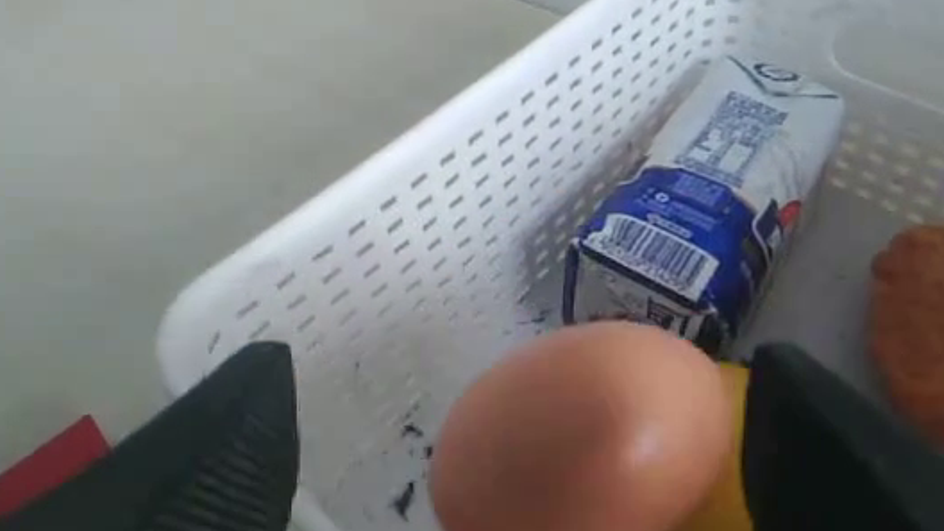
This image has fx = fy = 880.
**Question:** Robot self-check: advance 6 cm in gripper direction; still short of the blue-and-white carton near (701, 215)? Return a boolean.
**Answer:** True

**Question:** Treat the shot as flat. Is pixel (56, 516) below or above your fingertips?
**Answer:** Below.

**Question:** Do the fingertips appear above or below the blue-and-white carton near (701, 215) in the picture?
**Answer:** Below.

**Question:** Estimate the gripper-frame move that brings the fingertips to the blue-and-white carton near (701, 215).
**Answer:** Right 5.0 cm, down 2.2 cm and forward 10.9 cm.

